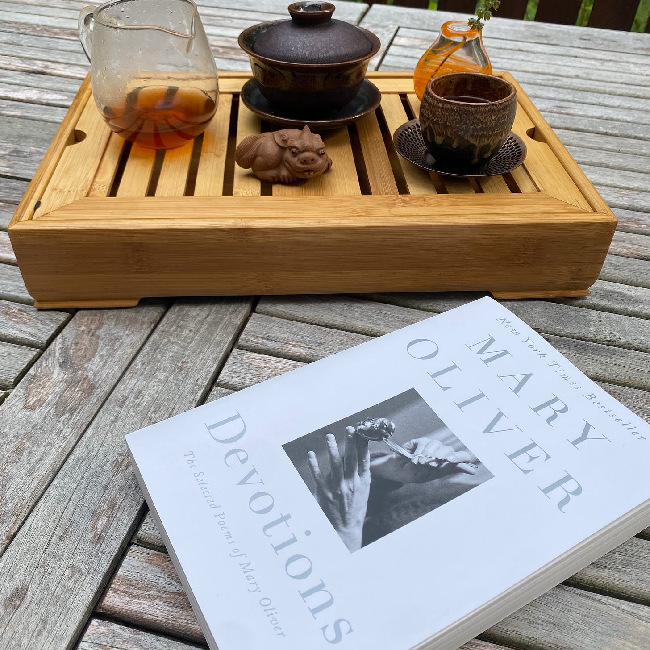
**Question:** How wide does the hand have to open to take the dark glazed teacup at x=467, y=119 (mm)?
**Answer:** 71

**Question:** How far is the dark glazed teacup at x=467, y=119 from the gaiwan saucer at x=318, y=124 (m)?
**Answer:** 0.123

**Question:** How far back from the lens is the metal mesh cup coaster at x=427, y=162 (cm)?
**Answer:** 70.2

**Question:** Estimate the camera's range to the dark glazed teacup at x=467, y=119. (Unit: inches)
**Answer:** 25.7

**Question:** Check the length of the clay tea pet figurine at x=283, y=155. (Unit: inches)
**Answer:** 2.6

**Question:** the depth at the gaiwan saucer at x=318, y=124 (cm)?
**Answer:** 72.1

